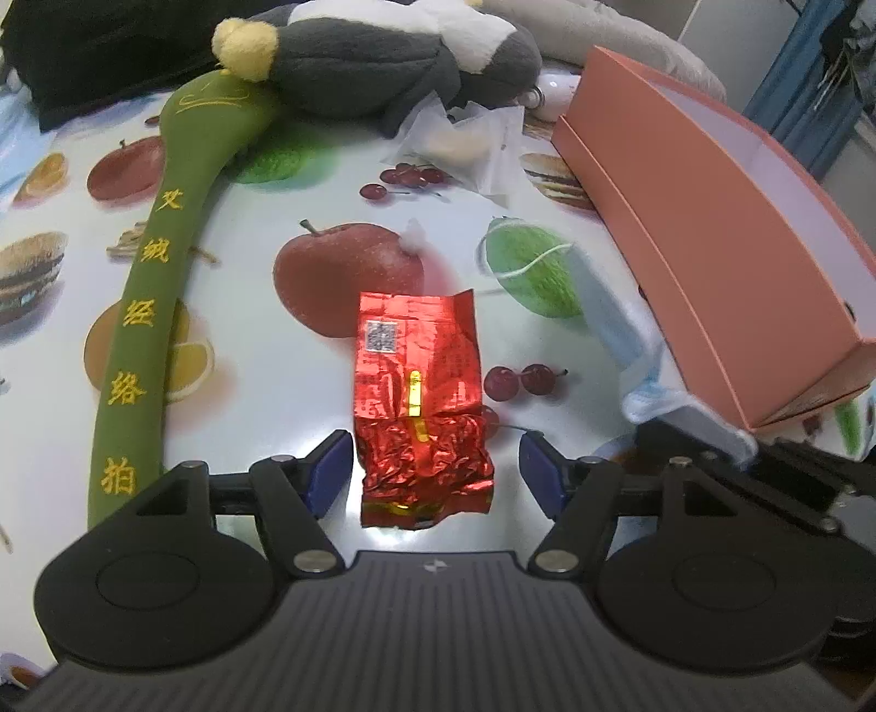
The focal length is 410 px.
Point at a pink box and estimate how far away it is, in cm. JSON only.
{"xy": [712, 247], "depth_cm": 20.5}
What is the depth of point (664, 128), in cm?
22.9
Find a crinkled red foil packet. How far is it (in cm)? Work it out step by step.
Pixel: (419, 395)
Edges: (353, 413), (481, 404)
Span in pixels = √((481 − 353)² + (413 − 404)²) = 128 px
True span ≈ 5.3 cm
Depth = focal length × true span ÷ span in pixels = 410 × 5.3 ÷ 128 = 17.0 cm
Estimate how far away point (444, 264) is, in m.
0.241
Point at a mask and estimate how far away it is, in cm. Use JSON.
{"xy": [619, 329], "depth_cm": 16.0}
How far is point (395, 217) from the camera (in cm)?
25.8
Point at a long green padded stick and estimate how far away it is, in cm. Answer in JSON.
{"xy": [148, 307], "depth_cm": 15.1}
